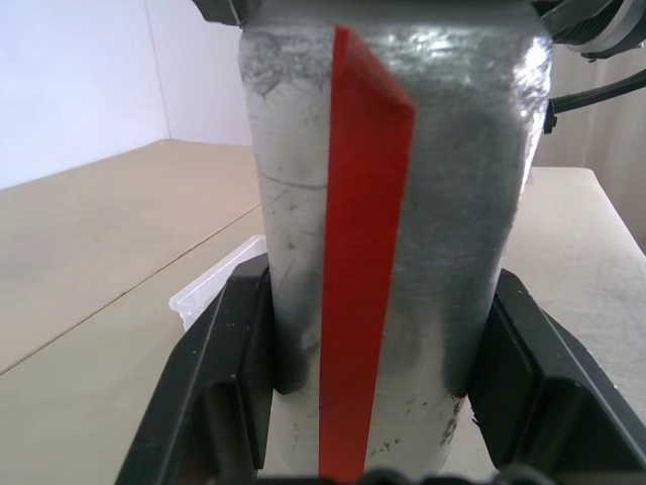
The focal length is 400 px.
1. If I'm looking through this camera, how far away is point (212, 330)?
Roughly 65 mm
2. How far into the scene is point (379, 377), counting from the camera?
Roughly 69 mm
3. Which is further into the scene, point (618, 143) or point (318, 376)?
Point (618, 143)
4. Depth to point (268, 276), please.
Roughly 78 mm
5. What's the distance between point (264, 320) and point (268, 276)?
Roughly 10 mm
6. depth of point (264, 320)
Roughly 71 mm
7. distance from point (379, 377) to point (455, 342)?
Roughly 15 mm
